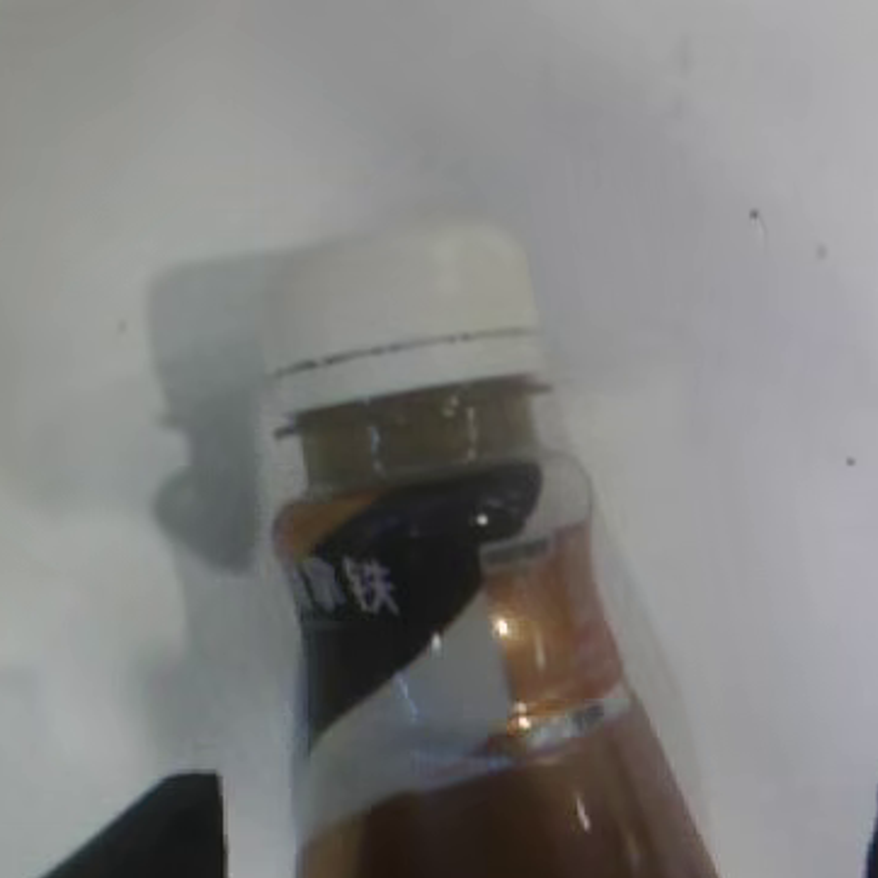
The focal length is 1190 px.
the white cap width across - 1.7 cm.
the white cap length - 3.0 cm.
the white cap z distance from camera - 12.7 cm.
